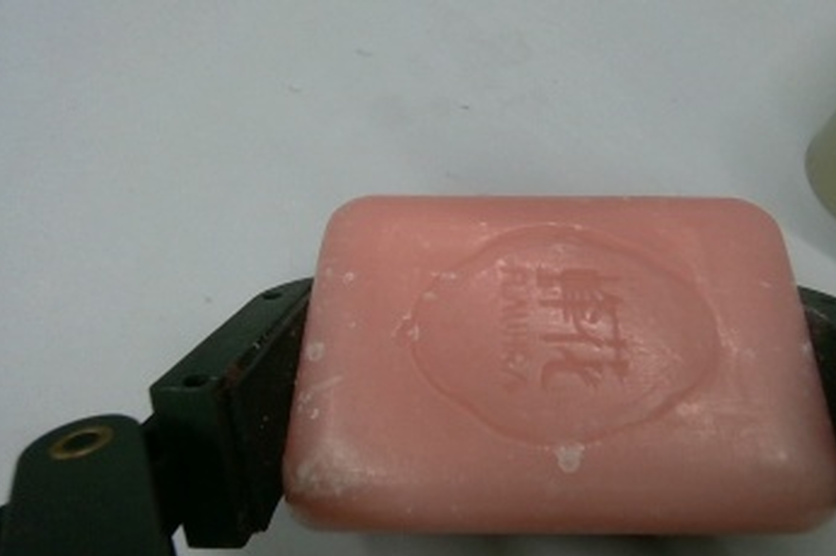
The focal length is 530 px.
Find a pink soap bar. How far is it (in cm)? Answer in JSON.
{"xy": [559, 373], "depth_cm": 6.9}
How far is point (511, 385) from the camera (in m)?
0.069
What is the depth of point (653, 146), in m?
0.132
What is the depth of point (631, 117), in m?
0.136
